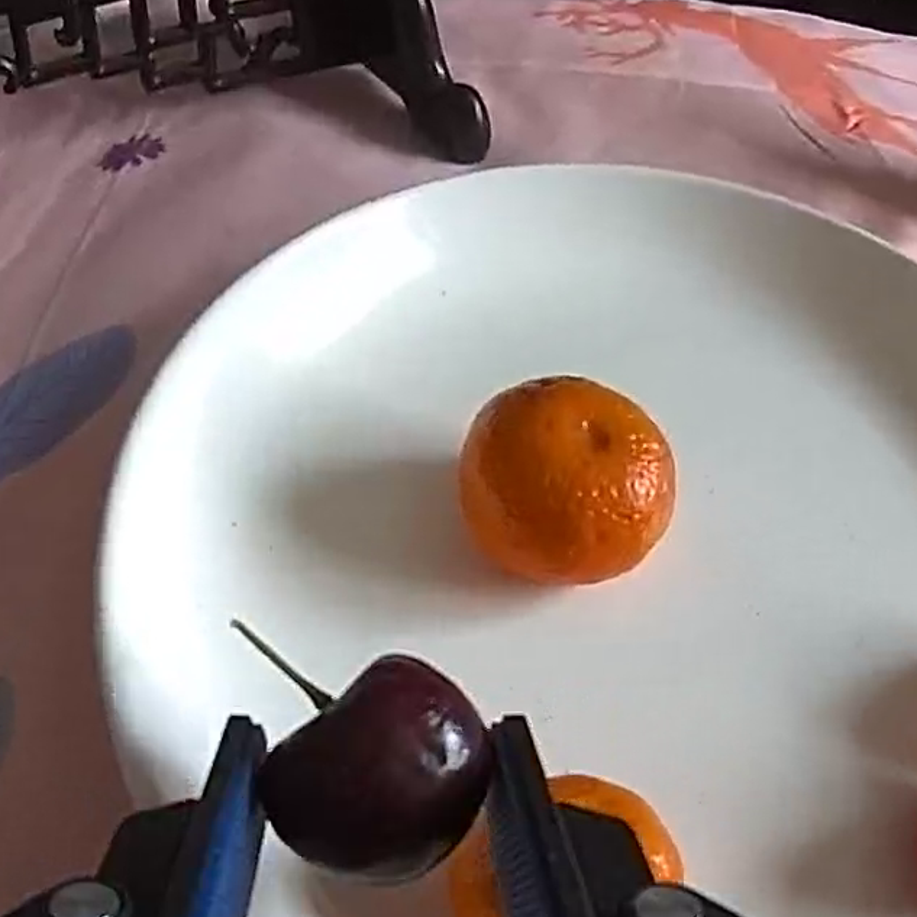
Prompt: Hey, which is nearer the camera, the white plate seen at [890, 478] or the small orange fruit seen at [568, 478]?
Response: small orange fruit

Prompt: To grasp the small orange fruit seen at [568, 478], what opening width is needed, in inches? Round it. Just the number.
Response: 2

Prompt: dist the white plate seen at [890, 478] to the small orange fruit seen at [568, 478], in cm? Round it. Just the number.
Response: 11

